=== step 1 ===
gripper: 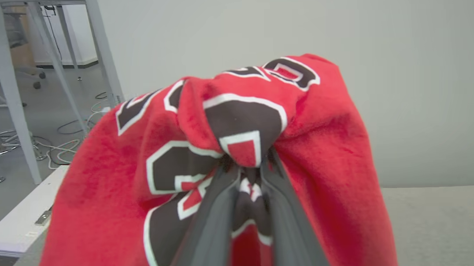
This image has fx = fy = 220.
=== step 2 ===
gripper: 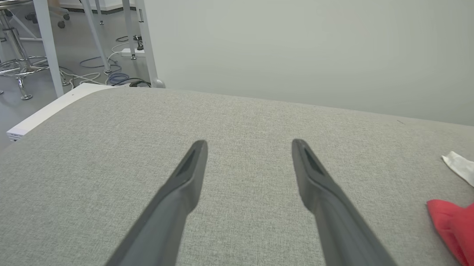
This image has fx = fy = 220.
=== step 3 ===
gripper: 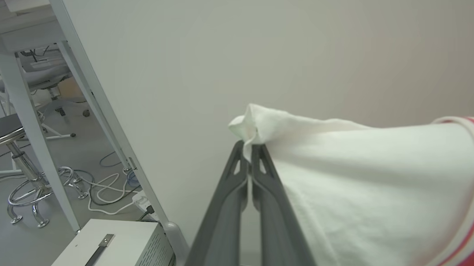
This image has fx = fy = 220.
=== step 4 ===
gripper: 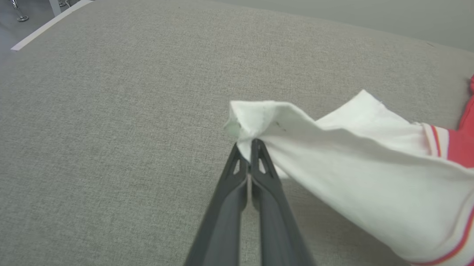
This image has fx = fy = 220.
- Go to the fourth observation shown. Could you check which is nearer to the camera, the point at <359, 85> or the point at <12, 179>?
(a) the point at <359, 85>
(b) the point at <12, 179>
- (b) the point at <12, 179>
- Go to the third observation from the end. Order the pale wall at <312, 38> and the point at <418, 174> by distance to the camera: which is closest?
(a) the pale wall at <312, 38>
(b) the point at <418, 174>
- (b) the point at <418, 174>
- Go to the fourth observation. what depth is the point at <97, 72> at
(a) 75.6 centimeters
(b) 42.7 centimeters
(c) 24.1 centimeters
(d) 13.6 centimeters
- (c) 24.1 centimeters
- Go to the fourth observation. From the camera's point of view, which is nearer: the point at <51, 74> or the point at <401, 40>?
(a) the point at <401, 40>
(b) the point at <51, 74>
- (b) the point at <51, 74>
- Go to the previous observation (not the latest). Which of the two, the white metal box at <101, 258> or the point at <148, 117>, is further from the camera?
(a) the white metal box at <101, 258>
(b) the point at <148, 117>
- (a) the white metal box at <101, 258>
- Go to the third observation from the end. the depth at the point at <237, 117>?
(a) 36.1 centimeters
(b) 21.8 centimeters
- (a) 36.1 centimeters
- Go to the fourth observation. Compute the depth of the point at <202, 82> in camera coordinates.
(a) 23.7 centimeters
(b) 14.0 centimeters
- (a) 23.7 centimeters
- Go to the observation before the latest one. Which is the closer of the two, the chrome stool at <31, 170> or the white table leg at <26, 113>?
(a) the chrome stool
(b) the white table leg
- (b) the white table leg
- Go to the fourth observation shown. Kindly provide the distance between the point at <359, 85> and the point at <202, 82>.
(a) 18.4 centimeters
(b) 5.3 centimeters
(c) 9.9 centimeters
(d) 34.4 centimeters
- (a) 18.4 centimeters
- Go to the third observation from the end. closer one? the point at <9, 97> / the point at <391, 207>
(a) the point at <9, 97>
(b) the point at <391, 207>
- (b) the point at <391, 207>
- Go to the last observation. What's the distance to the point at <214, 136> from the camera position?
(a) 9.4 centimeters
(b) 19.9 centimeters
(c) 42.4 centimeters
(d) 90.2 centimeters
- (b) 19.9 centimeters
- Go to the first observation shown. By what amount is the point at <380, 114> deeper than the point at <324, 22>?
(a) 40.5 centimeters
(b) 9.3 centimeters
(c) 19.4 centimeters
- (b) 9.3 centimeters
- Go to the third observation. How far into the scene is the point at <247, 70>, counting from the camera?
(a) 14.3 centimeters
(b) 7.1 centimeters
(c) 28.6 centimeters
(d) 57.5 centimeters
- (c) 28.6 centimeters
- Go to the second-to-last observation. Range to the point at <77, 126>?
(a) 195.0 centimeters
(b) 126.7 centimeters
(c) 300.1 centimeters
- (a) 195.0 centimeters
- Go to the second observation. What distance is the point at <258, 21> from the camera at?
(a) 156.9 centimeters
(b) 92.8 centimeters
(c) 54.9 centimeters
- (c) 54.9 centimeters
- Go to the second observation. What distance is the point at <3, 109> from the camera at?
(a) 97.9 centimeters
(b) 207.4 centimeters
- (a) 97.9 centimeters
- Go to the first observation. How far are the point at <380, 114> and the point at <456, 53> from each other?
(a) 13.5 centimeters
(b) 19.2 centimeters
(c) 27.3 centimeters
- (b) 19.2 centimeters
